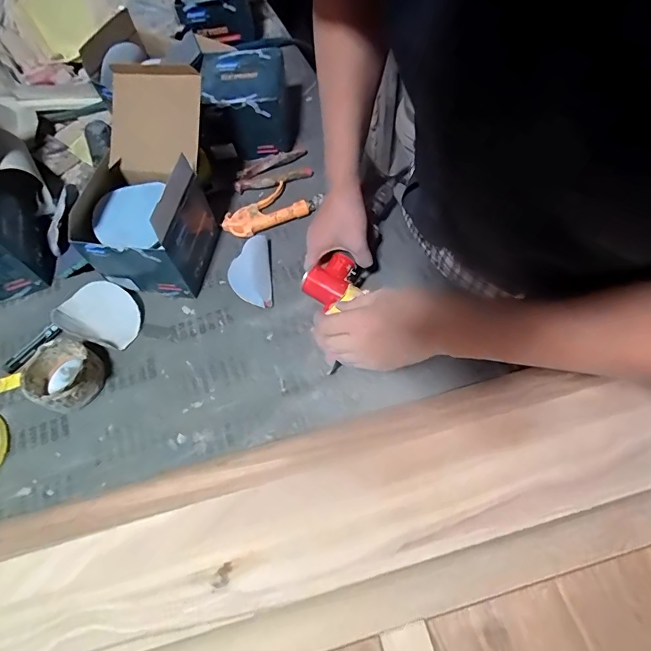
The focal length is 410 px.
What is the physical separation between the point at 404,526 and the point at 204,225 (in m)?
0.474

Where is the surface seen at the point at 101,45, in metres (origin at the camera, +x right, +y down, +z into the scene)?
(-0.361, -0.452, 0.668)

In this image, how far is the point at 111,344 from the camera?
1.822 ft

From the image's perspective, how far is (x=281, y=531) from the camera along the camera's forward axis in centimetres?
42.2

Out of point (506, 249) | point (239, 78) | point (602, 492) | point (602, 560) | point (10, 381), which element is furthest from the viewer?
point (239, 78)

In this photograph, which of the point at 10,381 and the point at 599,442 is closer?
the point at 599,442

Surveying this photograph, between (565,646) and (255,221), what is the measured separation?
60.2cm

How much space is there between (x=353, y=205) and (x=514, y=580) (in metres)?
0.421

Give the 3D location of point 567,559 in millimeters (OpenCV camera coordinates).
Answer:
(228, 220, 390)

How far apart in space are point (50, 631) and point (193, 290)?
1.315ft

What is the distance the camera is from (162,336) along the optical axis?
572 mm

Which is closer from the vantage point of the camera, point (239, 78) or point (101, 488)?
point (101, 488)

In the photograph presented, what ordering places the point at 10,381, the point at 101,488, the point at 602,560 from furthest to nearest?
the point at 10,381 → the point at 101,488 → the point at 602,560

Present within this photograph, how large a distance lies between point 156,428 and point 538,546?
1.429 feet

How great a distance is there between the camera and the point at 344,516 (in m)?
0.428

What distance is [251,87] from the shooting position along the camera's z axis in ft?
2.107

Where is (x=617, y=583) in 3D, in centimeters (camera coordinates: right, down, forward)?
(26.2, 23.3, 37.3)

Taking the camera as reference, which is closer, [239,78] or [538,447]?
[538,447]

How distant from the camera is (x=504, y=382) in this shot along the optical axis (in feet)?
1.570

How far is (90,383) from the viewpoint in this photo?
1.706 feet

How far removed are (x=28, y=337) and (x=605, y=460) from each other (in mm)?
748

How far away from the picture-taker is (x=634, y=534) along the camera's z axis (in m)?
0.395

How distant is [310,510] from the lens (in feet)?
1.413
